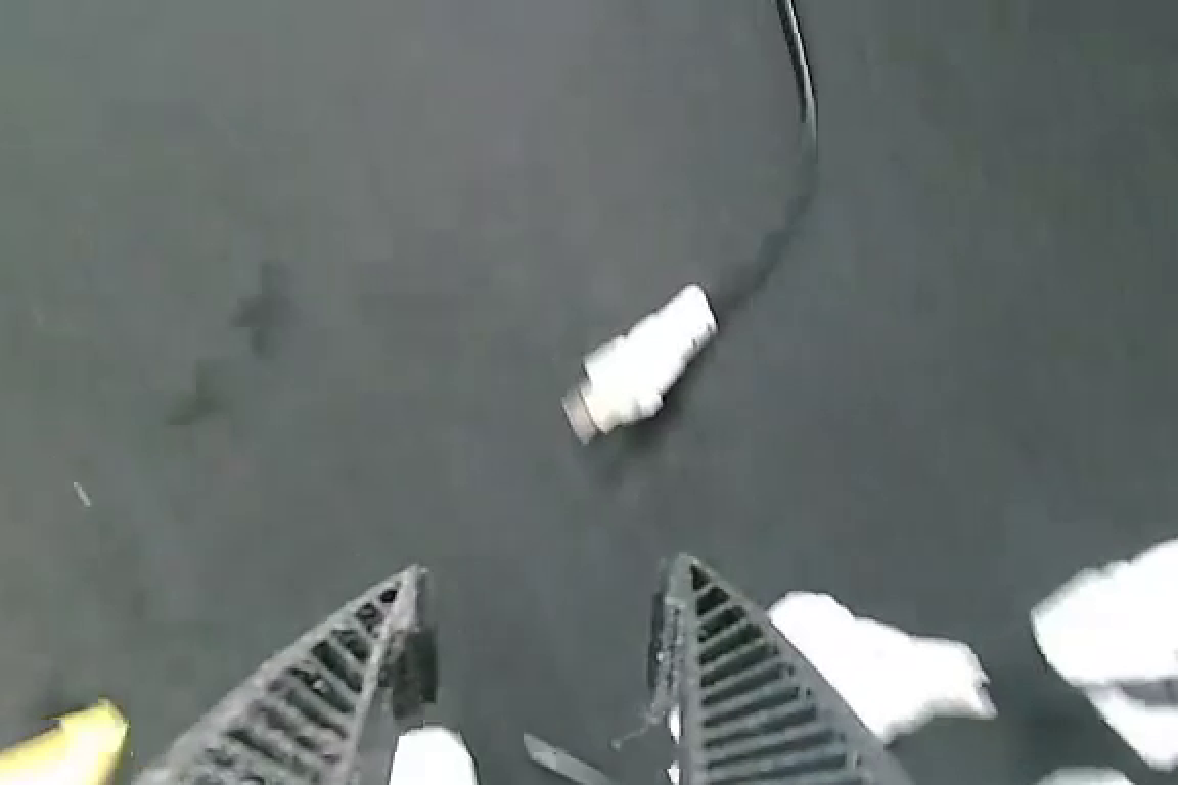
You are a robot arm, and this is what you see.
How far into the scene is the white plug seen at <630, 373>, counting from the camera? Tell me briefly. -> Maybe 27 cm.
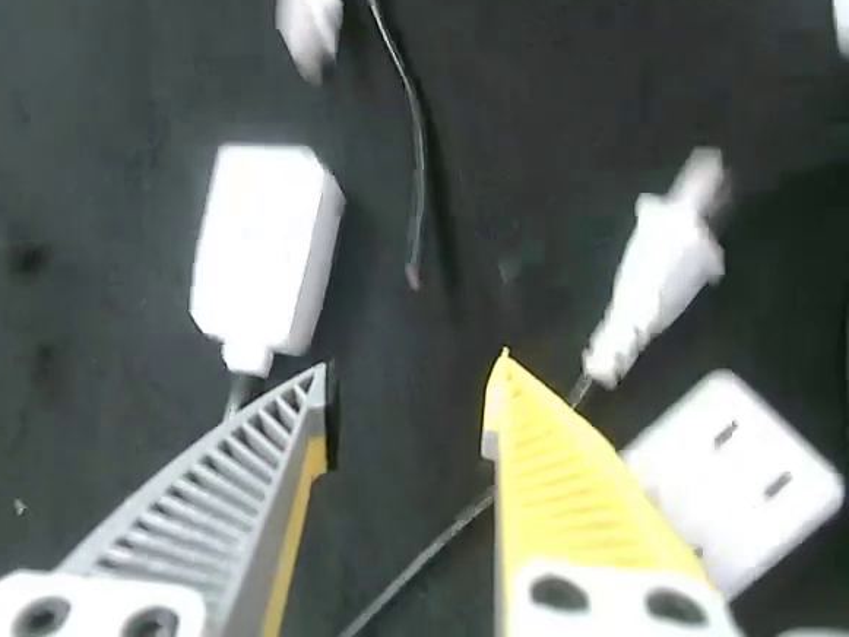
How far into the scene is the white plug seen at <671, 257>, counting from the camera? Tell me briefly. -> Maybe 15 cm.
